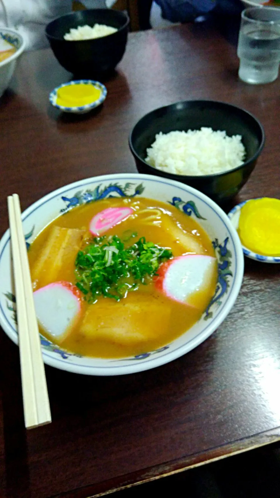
Let me know the depth of the wooden chopsticks. Answer in mm. No need to be exact. Reply in plain English.
Relative to the camera, the wooden chopsticks sits at a depth of 411 mm.
quick check: the pink-edged fish cake at (187, 278) or the small round saucer at (81, 107) closer to cam? Reply in plain English.
The nearer to the camera, of the pink-edged fish cake at (187, 278) and the small round saucer at (81, 107), is the pink-edged fish cake.
Tell me the distance from the viewpoint to the yellow pickled radish at (77, 95). Answer in mm. No need to be exact. Reply in plain English.
The depth of the yellow pickled radish at (77, 95) is 776 mm.
wondering how long the small round saucer at (81, 107) is
Answer in mm. No need to be exact. Reply in plain English.
Taking its longest dimension, the small round saucer at (81, 107) measures about 86 mm.
Which is larger when measured along its greatest length, the wooden chopsticks or the yellow pickled radish at (77, 95)? Reply in plain English.
In the comparison of the wooden chopsticks and the yellow pickled radish at (77, 95), the larger is the wooden chopsticks.
Wider than 92 mm? I mean the pink-edged fish cake at (187, 278). True or false?
False.
need width of the wooden chopsticks
Answer in mm. No need to be exact. Reply in plain English.
Measured across, the wooden chopsticks comes to 16 mm.
